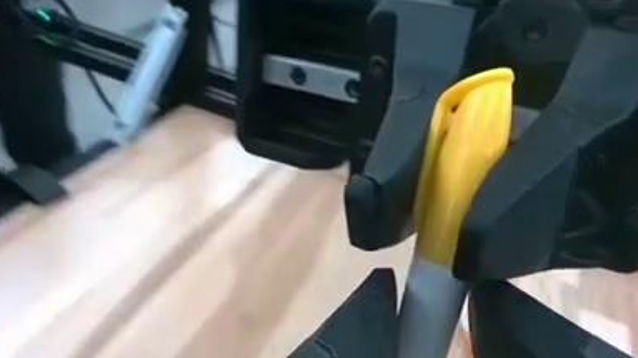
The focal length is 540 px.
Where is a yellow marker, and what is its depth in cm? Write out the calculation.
Pixel: (468, 139)
Edge pixels: (425, 155), (488, 170)
Span in the image = sqrt((488 - 425)**2 + (170 - 155)**2) = 65 px
True span ~ 1.2 cm
Distance = focal length * true span / span in the image = 540 * 1.2 / 65 = 10.0 cm
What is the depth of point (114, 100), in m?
0.592
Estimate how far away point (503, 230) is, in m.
0.098
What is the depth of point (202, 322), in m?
0.375
